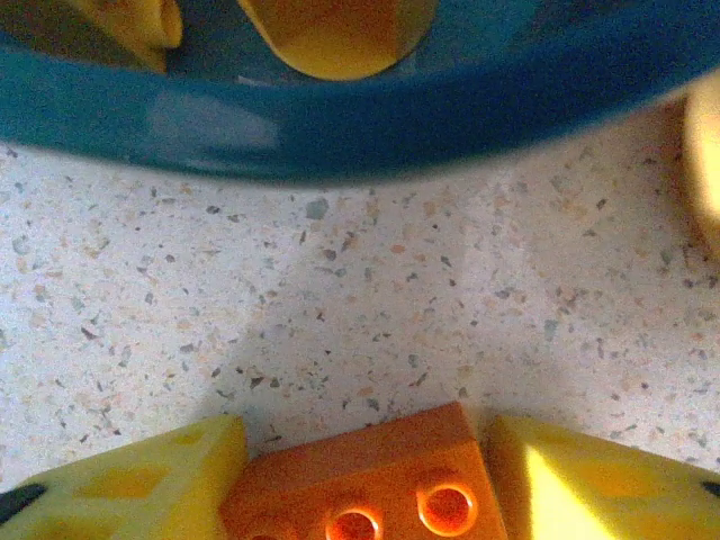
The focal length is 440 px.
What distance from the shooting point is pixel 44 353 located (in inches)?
3.88

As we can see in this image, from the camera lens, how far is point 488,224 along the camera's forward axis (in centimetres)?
9.0

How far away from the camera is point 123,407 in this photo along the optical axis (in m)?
0.098

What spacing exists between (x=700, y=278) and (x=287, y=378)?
3.45 inches

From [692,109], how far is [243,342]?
0.318ft

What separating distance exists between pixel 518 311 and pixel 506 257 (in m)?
0.011

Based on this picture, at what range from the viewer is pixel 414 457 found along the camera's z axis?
7.2 centimetres

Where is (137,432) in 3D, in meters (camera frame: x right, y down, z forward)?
(-0.050, 0.036, 0.098)

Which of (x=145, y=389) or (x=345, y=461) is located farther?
(x=145, y=389)

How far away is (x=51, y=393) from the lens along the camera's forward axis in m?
0.099

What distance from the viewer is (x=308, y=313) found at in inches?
3.70

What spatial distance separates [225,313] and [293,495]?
0.133ft

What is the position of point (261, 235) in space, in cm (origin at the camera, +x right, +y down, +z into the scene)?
(-2.1, -0.8, 9.4)

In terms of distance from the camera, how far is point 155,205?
95 millimetres

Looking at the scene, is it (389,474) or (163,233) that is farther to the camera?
(163,233)

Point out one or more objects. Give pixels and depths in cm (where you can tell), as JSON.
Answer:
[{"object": "orange brick", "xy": [358, 478], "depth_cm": 7.1}, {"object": "dark teal tray", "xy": [339, 125]}]

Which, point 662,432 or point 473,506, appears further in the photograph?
point 662,432

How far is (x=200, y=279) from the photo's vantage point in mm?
95
